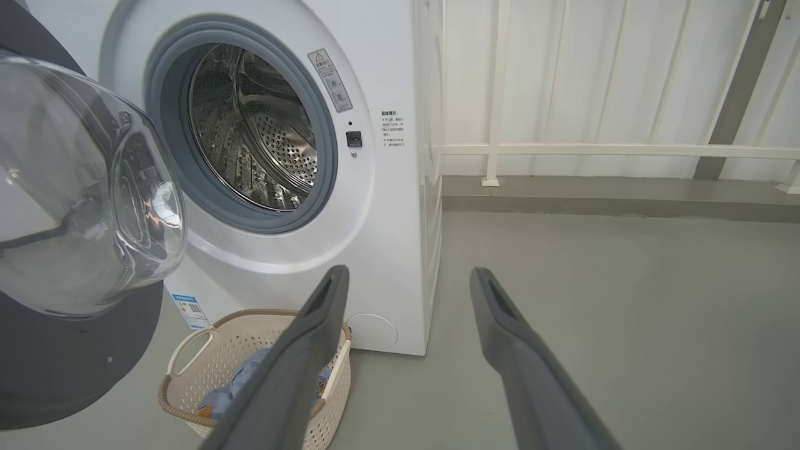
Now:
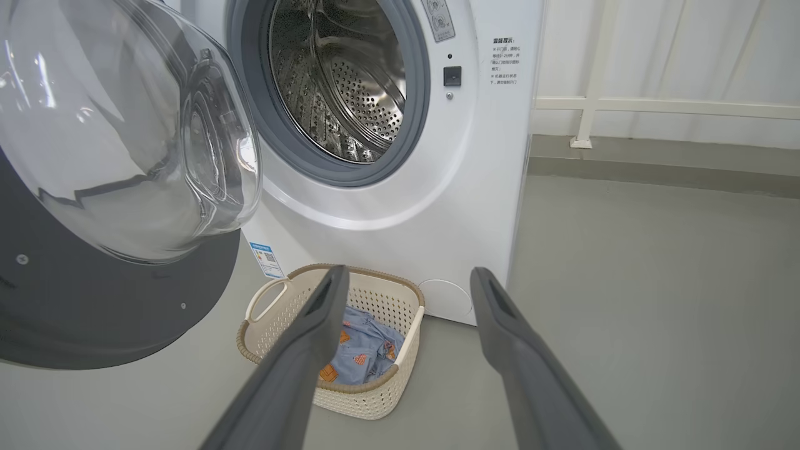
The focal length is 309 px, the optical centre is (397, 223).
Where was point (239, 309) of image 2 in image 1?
[161, 365]
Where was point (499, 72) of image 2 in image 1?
[389, 137]
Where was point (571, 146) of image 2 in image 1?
[482, 185]
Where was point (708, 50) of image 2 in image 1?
[580, 103]
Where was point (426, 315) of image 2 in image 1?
[354, 349]
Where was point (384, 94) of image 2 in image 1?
[307, 145]
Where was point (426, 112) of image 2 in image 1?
[336, 167]
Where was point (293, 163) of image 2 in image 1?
[217, 213]
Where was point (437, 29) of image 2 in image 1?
[337, 102]
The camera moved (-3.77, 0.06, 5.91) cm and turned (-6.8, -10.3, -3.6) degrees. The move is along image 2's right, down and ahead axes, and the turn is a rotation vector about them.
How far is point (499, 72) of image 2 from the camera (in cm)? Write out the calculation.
In image 1: (389, 137)
Lens distortion: small
Without the rotation = (389, 137) rotated by (6.8, 10.3, 3.6) degrees = (453, 96)
Shift in x = 453 - 499 = -46 px
Pixels from centre = 453 - 397 = 56 px
Depth = (focal length * move right - pixels from centre * move ahead) / shift = (309 * (-3.77) - 56 * 5.91) / (-46) = (-1164.93 - 330.96) / (-46) = -1495.89 / (-46) = 32.5 cm
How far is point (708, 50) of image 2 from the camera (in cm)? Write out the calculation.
In image 1: (580, 103)
Lens distortion: too large to triangulate
Estimated depth ≈ 80.8 cm
